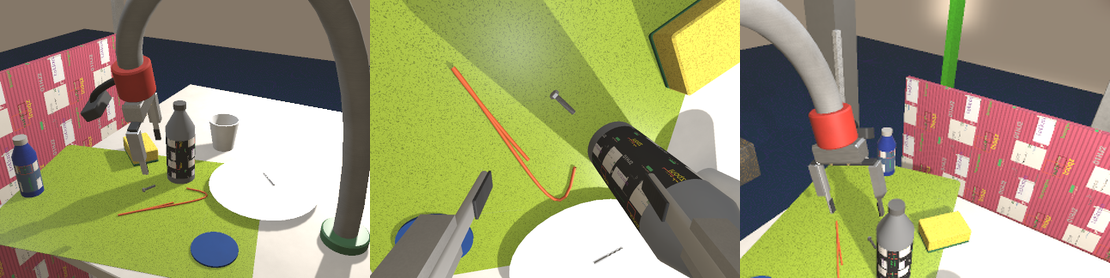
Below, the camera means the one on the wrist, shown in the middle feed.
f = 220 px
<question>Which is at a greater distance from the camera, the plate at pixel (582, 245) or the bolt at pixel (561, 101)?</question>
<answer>the plate</answer>
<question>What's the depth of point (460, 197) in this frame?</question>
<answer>26.3 cm</answer>
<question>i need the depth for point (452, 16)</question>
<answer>18.3 cm</answer>
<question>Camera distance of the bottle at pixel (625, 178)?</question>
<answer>19.4 cm</answer>
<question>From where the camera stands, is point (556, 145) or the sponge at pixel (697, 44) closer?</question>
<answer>the sponge at pixel (697, 44)</answer>
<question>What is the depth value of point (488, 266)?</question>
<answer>32.8 cm</answer>
